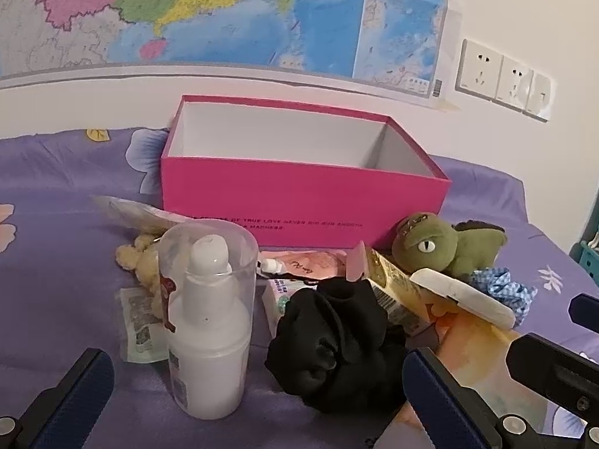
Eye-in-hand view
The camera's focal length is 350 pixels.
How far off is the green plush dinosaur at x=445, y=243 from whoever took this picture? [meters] The camera is 0.306m from the green plush dinosaur at x=445, y=243.
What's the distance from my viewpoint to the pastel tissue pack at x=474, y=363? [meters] About 0.177m.
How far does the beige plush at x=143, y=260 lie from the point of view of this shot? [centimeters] I'd estimate 27.9cm.
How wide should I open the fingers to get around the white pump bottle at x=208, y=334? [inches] Roughly 1.7in.
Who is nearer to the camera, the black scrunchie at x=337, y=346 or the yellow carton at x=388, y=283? Pretty sure it's the black scrunchie.
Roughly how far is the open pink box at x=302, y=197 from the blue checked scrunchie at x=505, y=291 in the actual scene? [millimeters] About 201mm apart.
